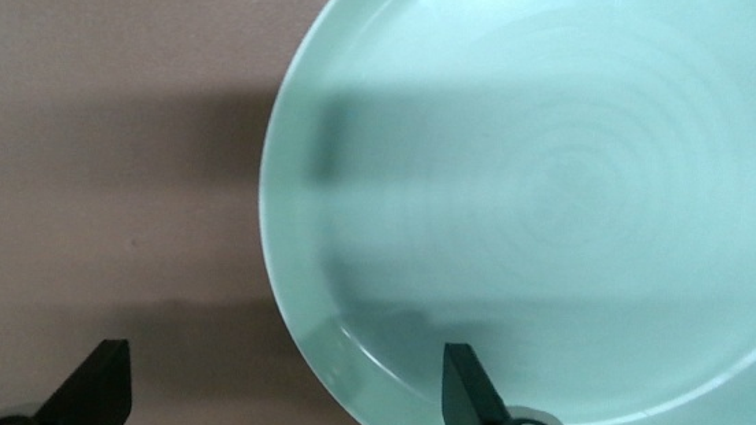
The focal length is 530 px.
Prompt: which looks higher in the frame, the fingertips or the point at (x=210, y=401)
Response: The fingertips

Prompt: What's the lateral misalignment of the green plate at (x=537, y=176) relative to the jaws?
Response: Right by 75 mm

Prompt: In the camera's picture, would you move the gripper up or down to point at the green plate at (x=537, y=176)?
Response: Up

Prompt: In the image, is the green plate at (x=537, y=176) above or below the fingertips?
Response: Above

